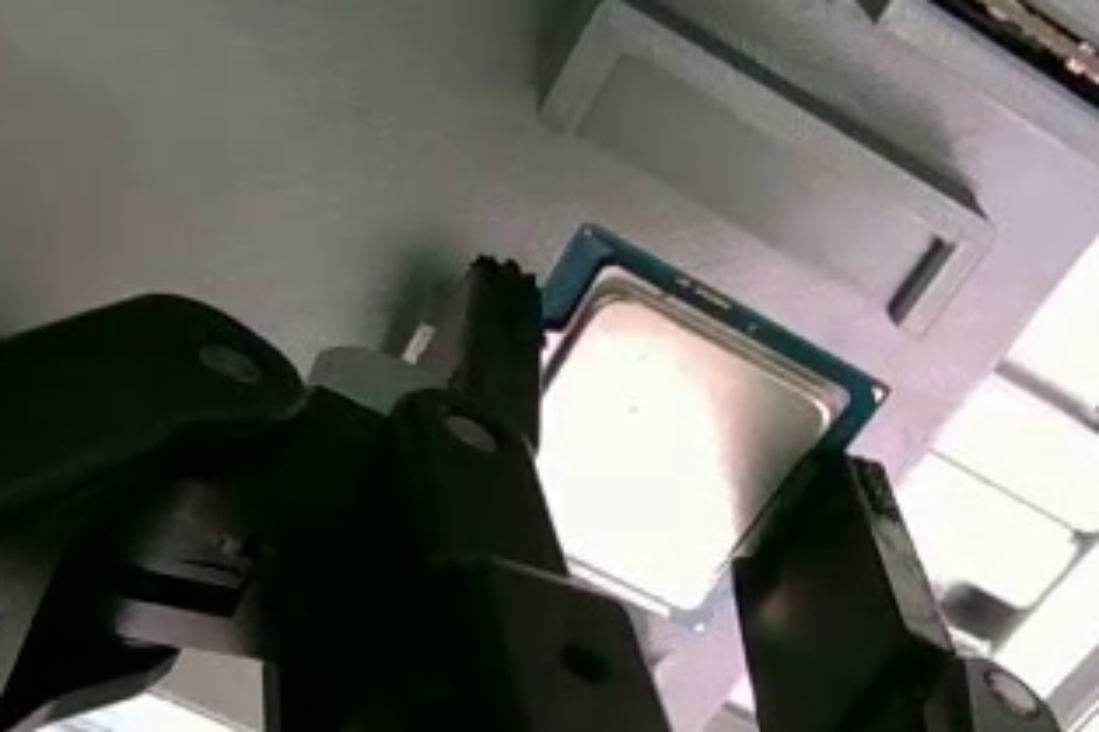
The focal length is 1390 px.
Q1. In the real world, how wide is the grey fixture block at <645, 92> (cm)?
A1. 1.6 centimeters

Q2. How long is the grey fixture block at <645, 92> in reality?
1. 5.8 centimeters 2. 3.6 centimeters
A2. 1

